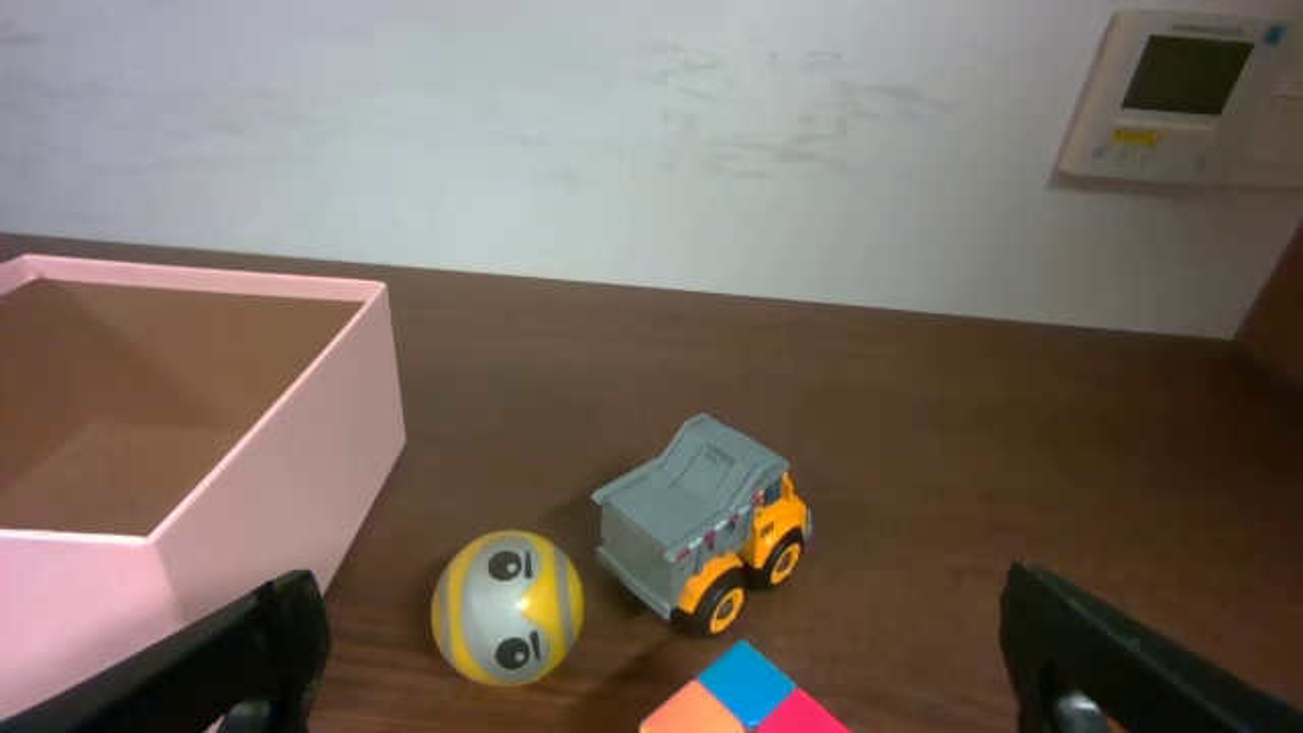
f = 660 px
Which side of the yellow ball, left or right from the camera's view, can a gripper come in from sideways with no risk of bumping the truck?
left
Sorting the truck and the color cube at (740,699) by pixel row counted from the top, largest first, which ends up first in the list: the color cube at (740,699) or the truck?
the color cube
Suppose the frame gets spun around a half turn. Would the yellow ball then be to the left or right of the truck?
right
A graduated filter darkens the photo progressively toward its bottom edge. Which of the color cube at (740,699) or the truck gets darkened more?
the color cube
